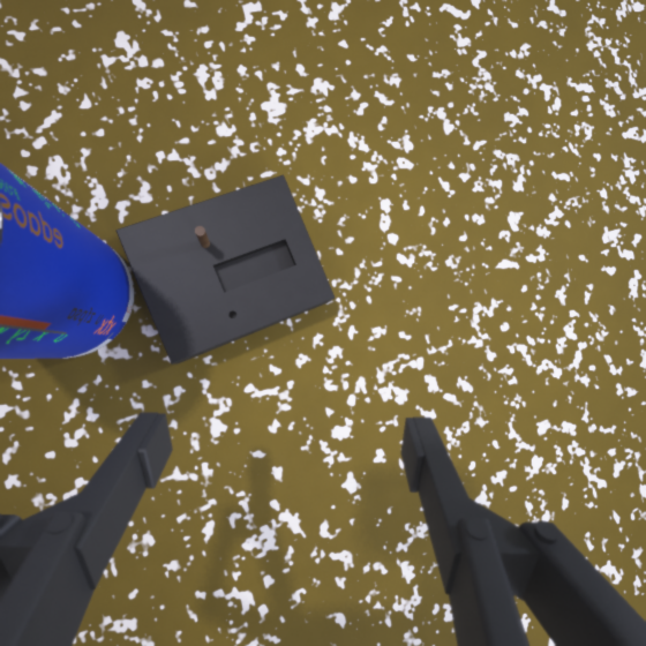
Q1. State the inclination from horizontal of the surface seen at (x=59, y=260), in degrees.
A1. 90°.

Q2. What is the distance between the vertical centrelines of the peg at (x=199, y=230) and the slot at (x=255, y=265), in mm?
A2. 28 millimeters.

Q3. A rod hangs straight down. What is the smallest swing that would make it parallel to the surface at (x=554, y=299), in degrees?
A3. 90°.

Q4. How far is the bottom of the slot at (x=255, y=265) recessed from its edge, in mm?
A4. 6 millimeters.

